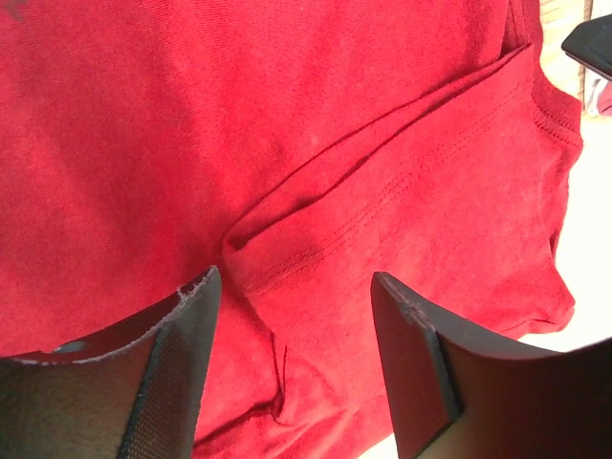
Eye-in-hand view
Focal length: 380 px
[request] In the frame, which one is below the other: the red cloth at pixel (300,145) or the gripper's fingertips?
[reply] In the frame, the gripper's fingertips are below the red cloth at pixel (300,145).
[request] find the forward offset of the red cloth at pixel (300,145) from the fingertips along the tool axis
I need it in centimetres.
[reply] 4.9 cm or so.
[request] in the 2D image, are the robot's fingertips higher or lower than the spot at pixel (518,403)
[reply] The robot's fingertips are higher in the 2D image.
